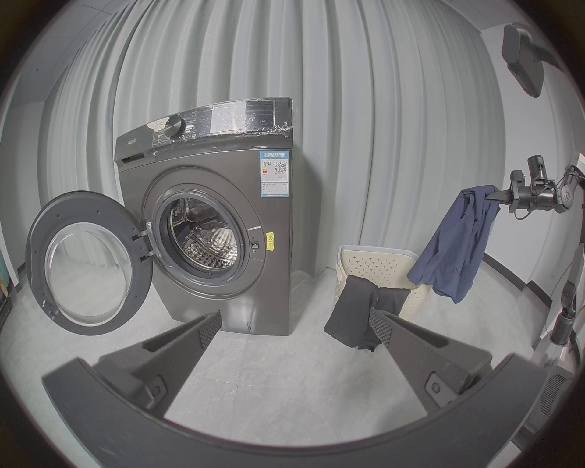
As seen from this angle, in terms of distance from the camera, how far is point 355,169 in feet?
2.67

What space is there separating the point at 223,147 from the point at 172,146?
15.2 centimetres

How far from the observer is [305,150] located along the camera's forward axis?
2.651 ft

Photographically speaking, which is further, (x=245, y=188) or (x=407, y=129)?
(x=407, y=129)

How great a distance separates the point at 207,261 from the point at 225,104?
0.56 m

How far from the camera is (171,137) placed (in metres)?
0.30

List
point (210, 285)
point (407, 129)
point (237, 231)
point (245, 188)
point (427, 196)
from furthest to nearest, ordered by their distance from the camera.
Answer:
point (427, 196) > point (407, 129) > point (210, 285) > point (237, 231) > point (245, 188)

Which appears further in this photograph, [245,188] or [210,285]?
[210,285]

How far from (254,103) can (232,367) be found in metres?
0.85

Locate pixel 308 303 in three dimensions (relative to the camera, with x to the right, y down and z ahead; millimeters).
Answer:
(88, 383, 814)

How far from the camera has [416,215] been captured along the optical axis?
37.59 inches

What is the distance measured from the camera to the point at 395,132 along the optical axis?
27.51 inches

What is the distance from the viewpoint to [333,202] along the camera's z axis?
0.93 m

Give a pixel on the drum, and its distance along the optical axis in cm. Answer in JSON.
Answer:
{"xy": [203, 234], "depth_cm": 75.2}

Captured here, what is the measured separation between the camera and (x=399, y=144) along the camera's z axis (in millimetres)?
766

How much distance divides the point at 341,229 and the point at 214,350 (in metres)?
0.93

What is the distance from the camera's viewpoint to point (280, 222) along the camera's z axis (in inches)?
16.01

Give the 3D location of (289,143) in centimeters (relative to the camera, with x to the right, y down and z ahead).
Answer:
(-0.6, -20.5, 33.0)
